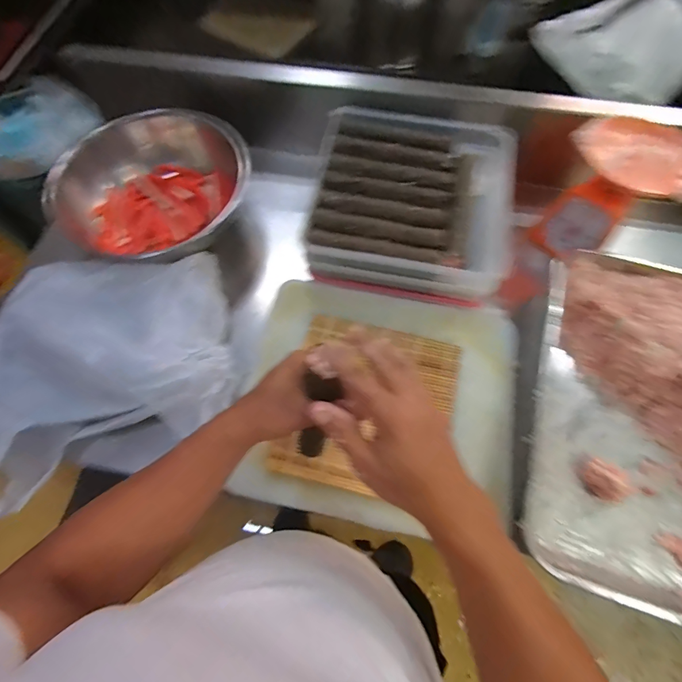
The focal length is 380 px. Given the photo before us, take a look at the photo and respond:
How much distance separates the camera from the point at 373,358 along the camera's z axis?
1.116ft

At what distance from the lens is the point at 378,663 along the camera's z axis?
266 mm

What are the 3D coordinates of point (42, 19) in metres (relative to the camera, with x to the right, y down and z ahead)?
(-1.247, -1.343, 1.586)

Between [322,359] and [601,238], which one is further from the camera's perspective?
[601,238]

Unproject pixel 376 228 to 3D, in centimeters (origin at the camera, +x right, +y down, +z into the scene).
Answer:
(5.5, -17.5, 58.8)

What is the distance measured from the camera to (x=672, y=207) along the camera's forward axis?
76.3 centimetres

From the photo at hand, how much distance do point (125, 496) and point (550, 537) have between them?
52.5 cm

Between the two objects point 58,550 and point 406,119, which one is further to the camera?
point 406,119

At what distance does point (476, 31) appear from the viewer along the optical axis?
1377 millimetres

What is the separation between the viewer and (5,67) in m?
1.47

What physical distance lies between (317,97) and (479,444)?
0.89 metres

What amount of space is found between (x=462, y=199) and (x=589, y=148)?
19.1 centimetres

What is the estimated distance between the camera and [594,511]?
527 mm

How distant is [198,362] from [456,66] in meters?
1.47

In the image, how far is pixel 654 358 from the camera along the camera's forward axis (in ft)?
1.76

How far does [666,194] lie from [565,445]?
1.271 feet

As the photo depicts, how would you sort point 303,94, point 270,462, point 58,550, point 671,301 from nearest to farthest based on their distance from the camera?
1. point 58,550
2. point 270,462
3. point 671,301
4. point 303,94

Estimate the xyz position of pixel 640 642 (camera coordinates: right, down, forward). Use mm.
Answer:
(894, 900, 1134)

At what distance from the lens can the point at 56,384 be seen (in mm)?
494

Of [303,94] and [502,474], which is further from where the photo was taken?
[303,94]

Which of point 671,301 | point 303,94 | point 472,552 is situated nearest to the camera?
point 472,552

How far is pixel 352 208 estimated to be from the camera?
590mm

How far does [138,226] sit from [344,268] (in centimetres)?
38.1
